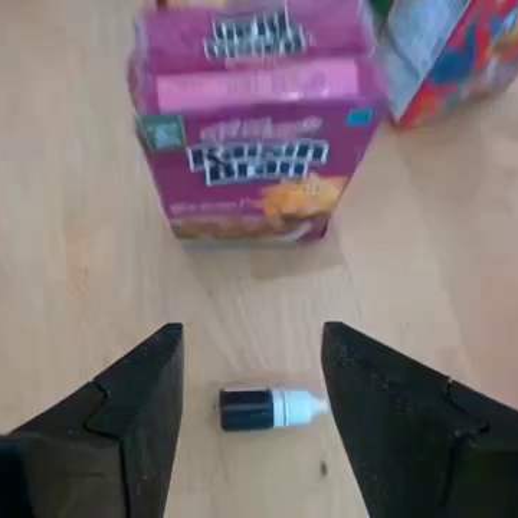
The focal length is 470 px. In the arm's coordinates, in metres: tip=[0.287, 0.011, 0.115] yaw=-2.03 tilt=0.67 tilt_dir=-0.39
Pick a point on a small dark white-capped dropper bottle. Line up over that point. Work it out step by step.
Small dark white-capped dropper bottle: pixel (256, 409)
Spot straight below the gripper: (244, 375)
Gap right in the picture ≈ 0.004 m
Gap up in the picture ≈ -0.016 m
Picture right, in the arm's axes = (cos(yaw), sin(yaw)) = (cos(-2.03), sin(-2.03)) = (-0.443, -0.896)
Picture up, in the arm's axes = (-sin(yaw), cos(yaw)) = (0.896, -0.443)
Move = gap right × picture right + gap up × picture up = 0.004 × (-0.443, -0.896) + (-0.016) × (0.896, -0.443) = (-0.016, 0.004) m
New position = tip + move = (0.287, 0.011) + (-0.016, 0.004) = (0.271, 0.015) m
Distance to move = √((-0.016)² + 0.004²) = 0.016 m
Lined up already (within 0.02 m)? 0.016 < 0.02, so yes
